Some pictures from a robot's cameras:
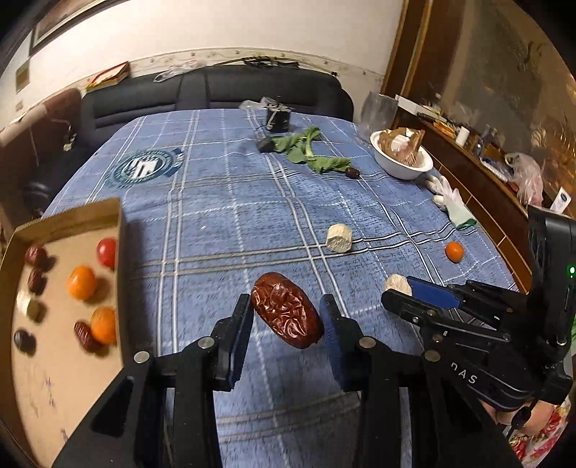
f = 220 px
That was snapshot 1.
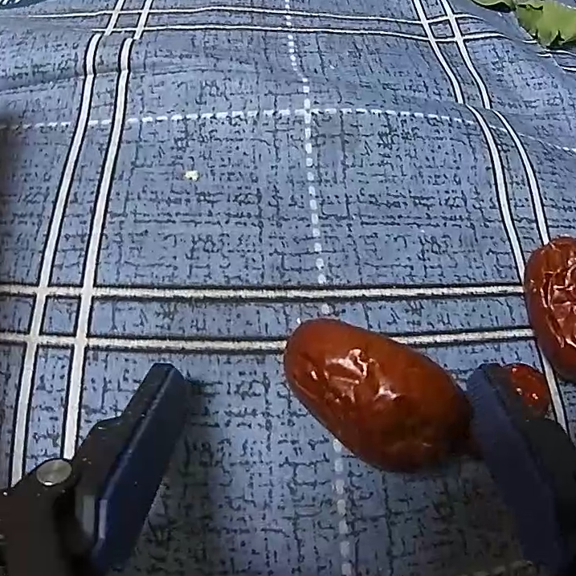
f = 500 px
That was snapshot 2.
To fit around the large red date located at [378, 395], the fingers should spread 2.7 cm.
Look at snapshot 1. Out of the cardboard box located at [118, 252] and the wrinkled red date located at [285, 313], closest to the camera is the wrinkled red date.
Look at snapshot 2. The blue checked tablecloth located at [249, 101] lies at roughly 17.3 cm from the camera.
